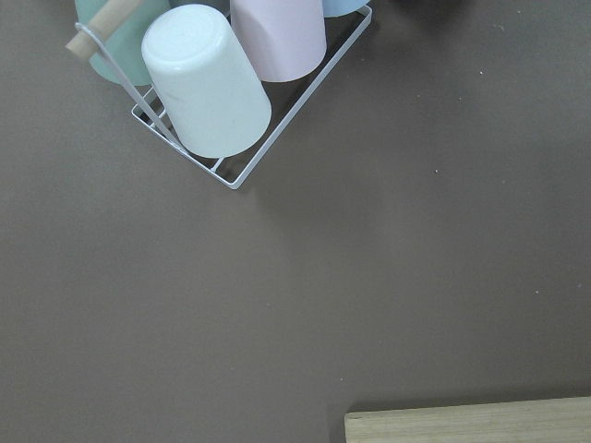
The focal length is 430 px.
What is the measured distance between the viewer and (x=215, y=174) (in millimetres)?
399

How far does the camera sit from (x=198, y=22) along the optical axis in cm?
26.0

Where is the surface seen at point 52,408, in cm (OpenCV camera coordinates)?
(-21.1, 16.0, 37.1)

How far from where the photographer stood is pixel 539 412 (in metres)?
0.328

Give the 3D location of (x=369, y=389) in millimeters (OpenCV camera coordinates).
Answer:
(61, 136, 355)

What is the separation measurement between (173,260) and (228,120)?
0.159 meters

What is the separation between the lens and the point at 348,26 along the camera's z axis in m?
0.431

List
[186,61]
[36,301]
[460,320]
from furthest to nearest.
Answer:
[36,301] > [460,320] > [186,61]

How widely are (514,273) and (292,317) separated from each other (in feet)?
0.638

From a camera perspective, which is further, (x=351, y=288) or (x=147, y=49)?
(x=351, y=288)

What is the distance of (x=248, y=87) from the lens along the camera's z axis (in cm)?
29.0

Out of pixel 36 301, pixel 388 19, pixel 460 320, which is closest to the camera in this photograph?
pixel 460 320

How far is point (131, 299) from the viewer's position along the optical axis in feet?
1.270

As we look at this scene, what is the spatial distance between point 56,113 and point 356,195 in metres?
0.315

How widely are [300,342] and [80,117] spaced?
31.1 centimetres

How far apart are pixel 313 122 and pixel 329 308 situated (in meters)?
0.176

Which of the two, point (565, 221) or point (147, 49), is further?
point (565, 221)

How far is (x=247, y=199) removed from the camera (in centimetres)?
40.0

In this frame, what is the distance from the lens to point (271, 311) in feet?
1.232

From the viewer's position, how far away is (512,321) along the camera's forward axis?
35.8 cm

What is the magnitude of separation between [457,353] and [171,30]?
0.322 m

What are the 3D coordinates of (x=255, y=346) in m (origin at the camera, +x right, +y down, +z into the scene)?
(-0.035, 0.106, 0.370)
